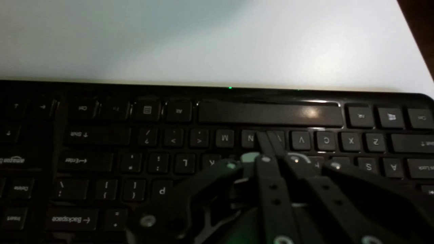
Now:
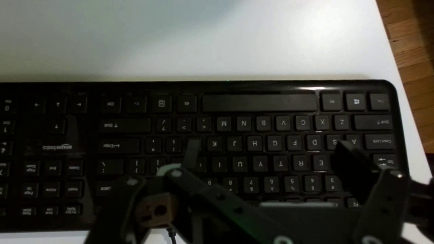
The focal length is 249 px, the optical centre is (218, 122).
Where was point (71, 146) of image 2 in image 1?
[23, 159]
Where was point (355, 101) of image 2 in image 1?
[390, 116]
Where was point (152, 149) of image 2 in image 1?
[129, 167]
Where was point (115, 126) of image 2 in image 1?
[84, 135]
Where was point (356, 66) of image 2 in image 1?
[384, 79]
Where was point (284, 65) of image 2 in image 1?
[299, 74]
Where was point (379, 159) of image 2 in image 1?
[430, 192]
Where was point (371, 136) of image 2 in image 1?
[414, 161]
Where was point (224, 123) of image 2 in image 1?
[225, 137]
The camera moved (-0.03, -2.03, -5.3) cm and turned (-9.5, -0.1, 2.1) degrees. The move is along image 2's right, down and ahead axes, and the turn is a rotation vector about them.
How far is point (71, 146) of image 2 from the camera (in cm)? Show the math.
Same point in image 1: (23, 159)
Lens distortion: small
With the camera's turn undone = (23, 159) rotated by (9.5, 0.1, -2.1) degrees = (27, 124)
Shift in x = 27 - 71 = -44 px
Pixels from centre = 27 - 218 = -191 px
Depth = (focal length × move right - pixels from centre × move ahead) / shift = (249 × (-0.03) - (-191) × (-5.3)) / (-44) = (-7.47 - 1012.3) / (-44) = -1019.77 / (-44) = 23.2 cm
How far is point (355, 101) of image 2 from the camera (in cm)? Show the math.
Same point in image 1: (390, 116)
Lens distortion: small
With the camera's turn undone = (390, 116) rotated by (9.5, 0.1, -2.1) degrees = (393, 68)
Shift in x = 393 - 355 = 38 px
Pixels from centre = 393 - 218 = 175 px
Depth = (focal length × move right - pixels from centre × move ahead) / shift = (249 × (-0.03) - 175 × (-5.3)) / 38 = (-7.47 - (-927.5)) / 38 = 920.03 / 38 = 24.2 cm
